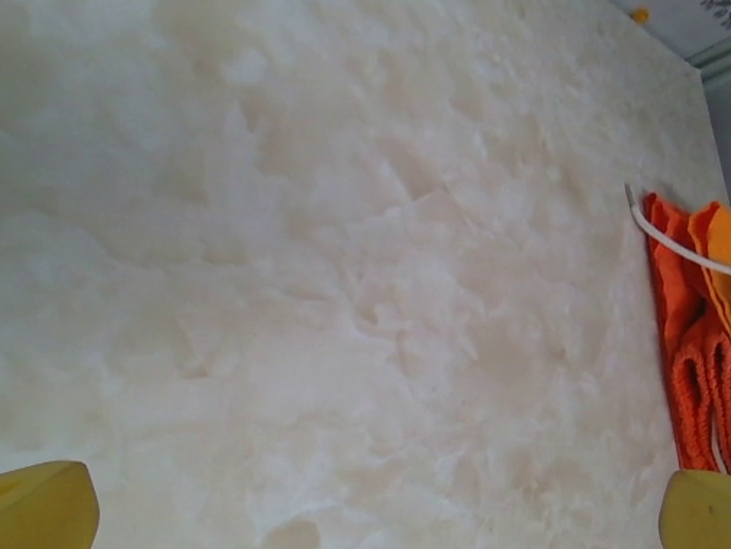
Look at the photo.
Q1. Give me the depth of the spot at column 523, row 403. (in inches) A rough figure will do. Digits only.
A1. 13

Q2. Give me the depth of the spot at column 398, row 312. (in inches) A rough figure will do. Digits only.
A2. 11

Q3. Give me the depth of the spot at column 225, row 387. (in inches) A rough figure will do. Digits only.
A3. 8

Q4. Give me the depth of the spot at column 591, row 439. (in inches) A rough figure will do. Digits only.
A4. 14

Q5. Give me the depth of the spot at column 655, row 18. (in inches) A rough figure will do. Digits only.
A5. 25

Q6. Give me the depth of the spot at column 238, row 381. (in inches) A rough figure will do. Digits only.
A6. 9

